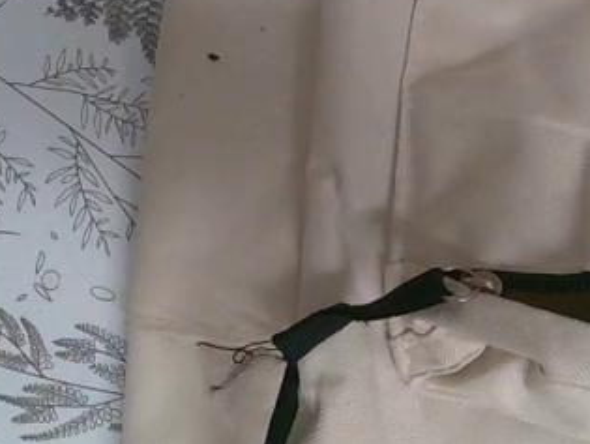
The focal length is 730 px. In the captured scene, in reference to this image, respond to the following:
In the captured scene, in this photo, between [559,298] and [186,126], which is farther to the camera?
[186,126]

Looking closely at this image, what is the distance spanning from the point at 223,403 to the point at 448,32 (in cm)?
12.5

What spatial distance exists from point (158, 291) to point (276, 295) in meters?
0.036

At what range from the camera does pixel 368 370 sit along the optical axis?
20.1cm

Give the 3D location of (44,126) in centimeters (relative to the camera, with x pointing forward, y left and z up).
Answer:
(23.8, 8.2, 3.1)

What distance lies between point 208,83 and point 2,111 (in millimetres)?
70

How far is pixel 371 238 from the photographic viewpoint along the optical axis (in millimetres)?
208

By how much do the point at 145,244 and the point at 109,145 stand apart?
0.040m

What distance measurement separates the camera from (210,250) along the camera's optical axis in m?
0.217

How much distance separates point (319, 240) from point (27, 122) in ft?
0.346

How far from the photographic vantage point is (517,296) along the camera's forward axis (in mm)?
182

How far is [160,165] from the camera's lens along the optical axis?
22.4 centimetres

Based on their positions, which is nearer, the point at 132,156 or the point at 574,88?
the point at 574,88

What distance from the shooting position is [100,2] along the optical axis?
24.6 cm

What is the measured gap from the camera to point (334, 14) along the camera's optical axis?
21.0 centimetres

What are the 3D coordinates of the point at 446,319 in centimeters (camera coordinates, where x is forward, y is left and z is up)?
(18.3, -3.8, -2.4)

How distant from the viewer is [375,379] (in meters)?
0.201

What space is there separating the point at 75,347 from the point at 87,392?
14 mm

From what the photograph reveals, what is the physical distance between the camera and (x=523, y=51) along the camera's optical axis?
20.7cm

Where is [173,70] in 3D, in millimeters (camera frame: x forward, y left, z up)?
(227, 38, 47)

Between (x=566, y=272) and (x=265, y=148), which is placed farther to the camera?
(x=265, y=148)
